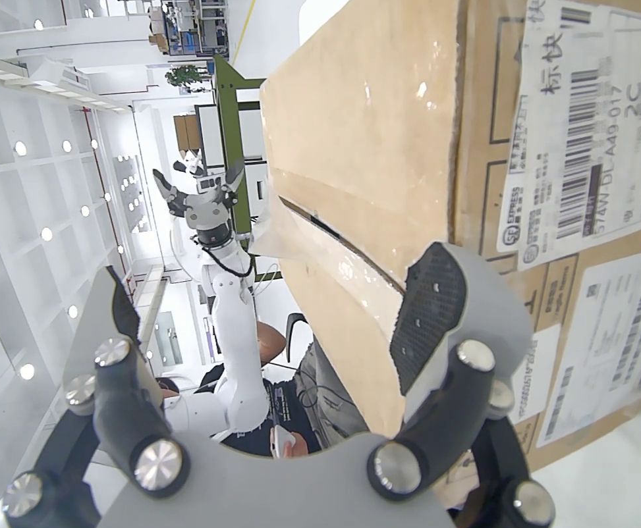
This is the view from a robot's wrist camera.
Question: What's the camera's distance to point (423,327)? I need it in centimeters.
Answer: 9.0

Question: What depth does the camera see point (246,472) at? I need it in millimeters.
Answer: 55

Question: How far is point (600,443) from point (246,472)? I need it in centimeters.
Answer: 29.6

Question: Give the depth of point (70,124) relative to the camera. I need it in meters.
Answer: 5.461

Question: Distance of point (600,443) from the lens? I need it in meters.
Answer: 0.231

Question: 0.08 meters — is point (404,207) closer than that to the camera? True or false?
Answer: false

